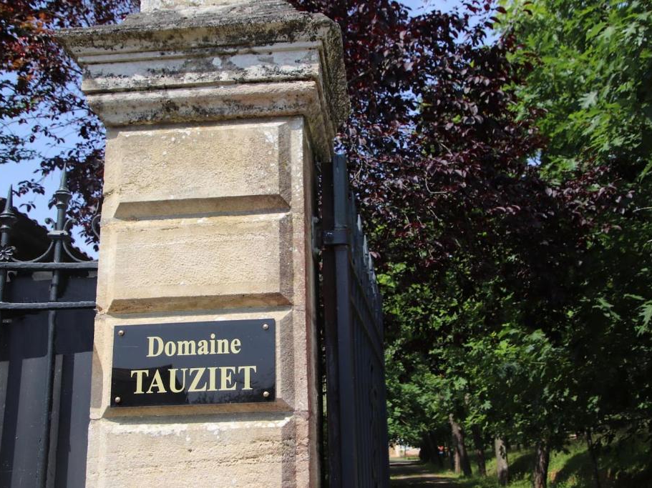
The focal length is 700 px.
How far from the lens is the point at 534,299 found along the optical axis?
842cm

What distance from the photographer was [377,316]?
14.1 ft

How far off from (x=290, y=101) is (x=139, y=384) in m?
1.09

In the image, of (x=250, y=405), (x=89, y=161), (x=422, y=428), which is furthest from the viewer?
(x=422, y=428)

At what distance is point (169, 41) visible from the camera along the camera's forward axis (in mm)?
2486

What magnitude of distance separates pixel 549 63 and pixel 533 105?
76 centimetres

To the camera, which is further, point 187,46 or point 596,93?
point 596,93

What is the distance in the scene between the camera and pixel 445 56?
7252 millimetres

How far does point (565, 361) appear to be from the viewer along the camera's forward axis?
36.9 ft

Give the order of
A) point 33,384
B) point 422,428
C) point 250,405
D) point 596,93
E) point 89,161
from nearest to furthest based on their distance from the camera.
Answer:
point 250,405 < point 33,384 < point 89,161 < point 596,93 < point 422,428

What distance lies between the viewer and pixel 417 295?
33.5ft

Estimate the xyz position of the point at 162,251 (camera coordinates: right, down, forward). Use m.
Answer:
(-0.55, 0.02, 2.34)

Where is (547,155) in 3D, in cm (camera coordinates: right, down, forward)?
(355, -143, 1120)

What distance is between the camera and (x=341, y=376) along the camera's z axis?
2.47 metres

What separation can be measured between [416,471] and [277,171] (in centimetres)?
5065

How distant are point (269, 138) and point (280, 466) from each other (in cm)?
110

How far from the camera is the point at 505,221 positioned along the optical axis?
290 inches

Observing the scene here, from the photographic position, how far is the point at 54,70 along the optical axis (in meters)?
7.42

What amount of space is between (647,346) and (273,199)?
845 cm

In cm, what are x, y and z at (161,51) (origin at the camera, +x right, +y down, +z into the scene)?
(-59, -70, 251)

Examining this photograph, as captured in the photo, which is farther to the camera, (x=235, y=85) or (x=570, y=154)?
(x=570, y=154)

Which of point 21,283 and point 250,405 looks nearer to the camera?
point 250,405

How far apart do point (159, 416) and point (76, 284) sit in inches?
30.7
